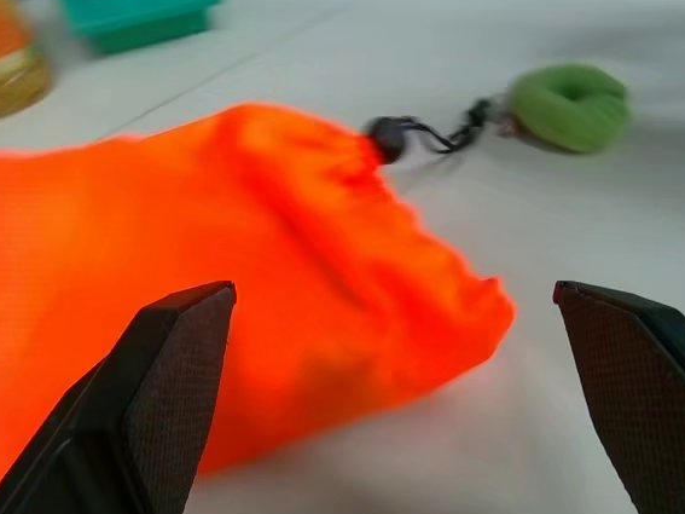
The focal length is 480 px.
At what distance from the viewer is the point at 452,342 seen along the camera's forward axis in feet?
0.413

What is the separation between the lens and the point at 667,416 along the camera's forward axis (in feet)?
0.213

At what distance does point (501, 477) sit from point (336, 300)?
0.061 meters

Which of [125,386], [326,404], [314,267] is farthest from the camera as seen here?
[314,267]

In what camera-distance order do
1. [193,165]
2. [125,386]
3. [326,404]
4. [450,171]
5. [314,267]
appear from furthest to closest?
[450,171]
[193,165]
[314,267]
[326,404]
[125,386]

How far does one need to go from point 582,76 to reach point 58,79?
0.363m

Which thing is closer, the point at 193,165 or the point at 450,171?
the point at 193,165

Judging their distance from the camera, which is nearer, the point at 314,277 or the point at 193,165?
the point at 314,277

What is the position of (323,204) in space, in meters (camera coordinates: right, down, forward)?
(-0.006, -0.016, 0.148)

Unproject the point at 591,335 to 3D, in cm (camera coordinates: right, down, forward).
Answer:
(4.6, 1.5, 8.7)

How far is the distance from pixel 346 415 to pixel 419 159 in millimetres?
140

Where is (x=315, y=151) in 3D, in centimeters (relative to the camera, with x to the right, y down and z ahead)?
(-0.9, -3.6, 16.3)

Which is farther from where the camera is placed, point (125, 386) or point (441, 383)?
point (441, 383)

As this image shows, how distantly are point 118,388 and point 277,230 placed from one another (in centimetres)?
9.4

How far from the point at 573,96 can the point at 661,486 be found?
21.4cm

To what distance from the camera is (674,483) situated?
63 millimetres

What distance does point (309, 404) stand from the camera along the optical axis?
0.385ft

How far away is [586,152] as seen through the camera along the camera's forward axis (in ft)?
0.703

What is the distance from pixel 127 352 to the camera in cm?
6.8

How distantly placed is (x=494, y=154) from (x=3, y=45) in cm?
31.2

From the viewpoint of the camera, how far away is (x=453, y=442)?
0.122 metres

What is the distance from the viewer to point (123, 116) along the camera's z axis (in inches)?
11.87

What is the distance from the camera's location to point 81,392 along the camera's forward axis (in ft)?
0.206
